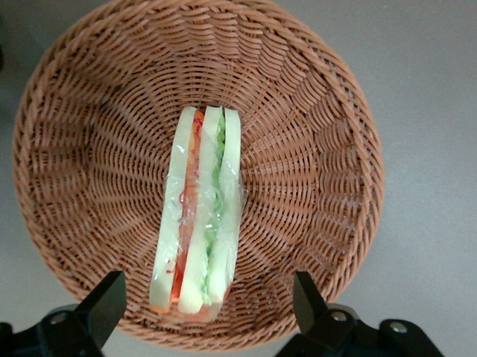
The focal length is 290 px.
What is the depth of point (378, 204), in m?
0.213
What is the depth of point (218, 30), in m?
0.216
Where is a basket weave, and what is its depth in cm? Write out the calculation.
Location: (108, 92)
Opposite edges: (14, 175), (382, 175)
Size in pixels = 382 − 14 = 368 px
True size ≈ 29.4 cm
Distance from the camera = focal length × true size / size in pixels = 290 × 29.4 / 368 = 23.2 cm
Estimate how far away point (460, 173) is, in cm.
26.0
